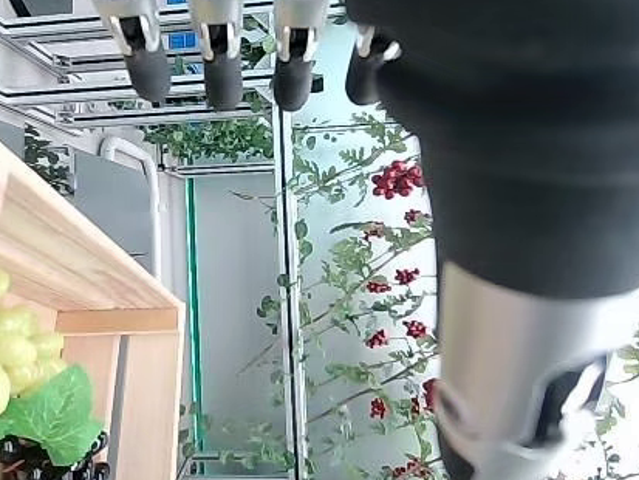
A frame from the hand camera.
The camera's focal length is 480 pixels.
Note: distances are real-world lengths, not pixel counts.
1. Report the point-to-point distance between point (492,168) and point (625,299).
1.0 inches.
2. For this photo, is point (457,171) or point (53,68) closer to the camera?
Point (457,171).
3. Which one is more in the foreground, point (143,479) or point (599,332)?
Point (599,332).
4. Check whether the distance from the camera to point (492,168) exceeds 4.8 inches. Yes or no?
No.
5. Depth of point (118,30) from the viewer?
5.3 inches.
